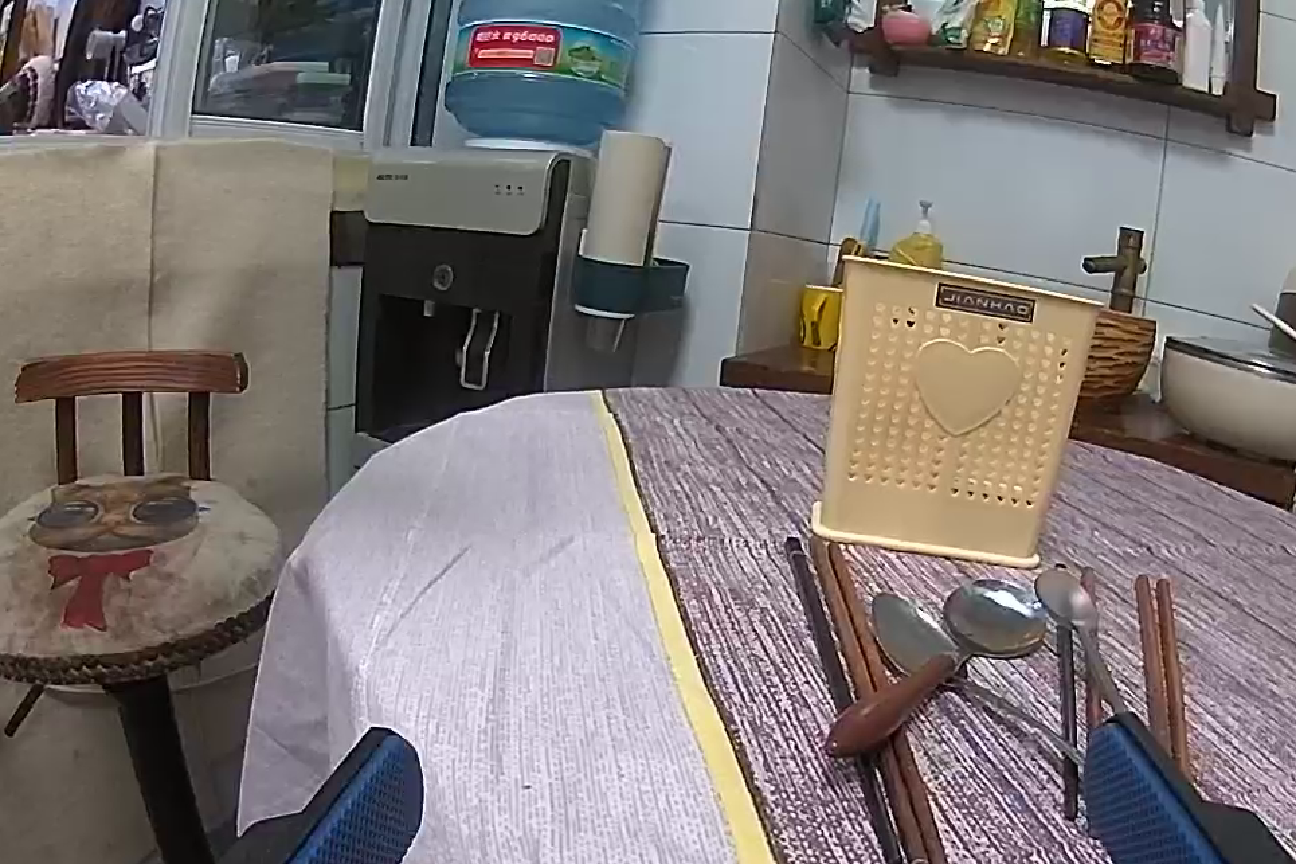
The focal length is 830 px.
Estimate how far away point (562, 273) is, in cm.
96.7
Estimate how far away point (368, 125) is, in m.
1.018
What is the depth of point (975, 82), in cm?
130.3
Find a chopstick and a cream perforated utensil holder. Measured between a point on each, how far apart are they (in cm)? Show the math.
Chopstick: at (797, 550), depth ≈ 41.2 cm
Cream perforated utensil holder: at (952, 398), depth ≈ 41.8 cm
Offset across the image ≈ 11.3 cm
Depth offset = 41.8 - 41.2 = 0.6 cm
Distance = √(offset across the image² + depth offset²) = √(11.3² + 0.6²) = 11.3 cm
